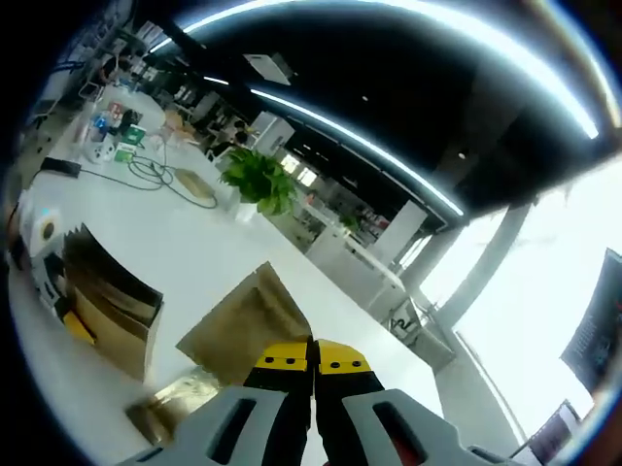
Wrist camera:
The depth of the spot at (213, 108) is 4.64 m.
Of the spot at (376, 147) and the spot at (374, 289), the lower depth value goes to the spot at (374, 289).
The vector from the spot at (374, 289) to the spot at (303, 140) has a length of 5.64 m.
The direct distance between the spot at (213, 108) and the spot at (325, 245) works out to 6.19 m.
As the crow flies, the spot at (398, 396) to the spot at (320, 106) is 4.63 m.
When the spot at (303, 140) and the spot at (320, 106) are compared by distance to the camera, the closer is the spot at (320, 106).
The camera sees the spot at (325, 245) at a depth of 1.21 m.
